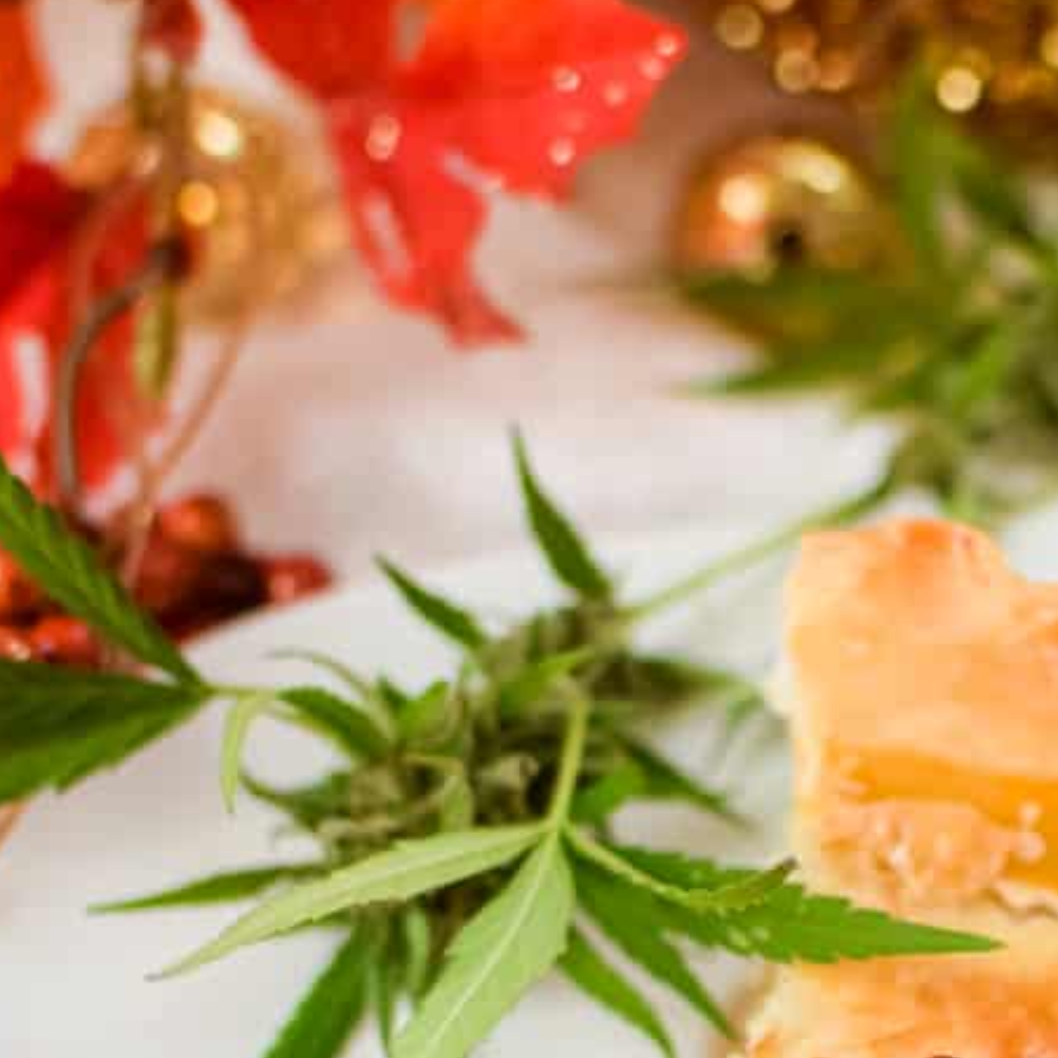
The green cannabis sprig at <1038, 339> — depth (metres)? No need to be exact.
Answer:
0.46m
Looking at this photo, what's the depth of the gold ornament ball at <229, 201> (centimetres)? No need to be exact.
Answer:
47cm
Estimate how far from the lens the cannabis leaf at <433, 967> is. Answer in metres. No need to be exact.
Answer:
0.38m
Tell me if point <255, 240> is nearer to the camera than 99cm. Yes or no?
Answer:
yes
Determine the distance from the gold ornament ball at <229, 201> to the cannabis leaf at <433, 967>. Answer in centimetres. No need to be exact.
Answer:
13cm
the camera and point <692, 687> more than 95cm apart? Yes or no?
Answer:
no
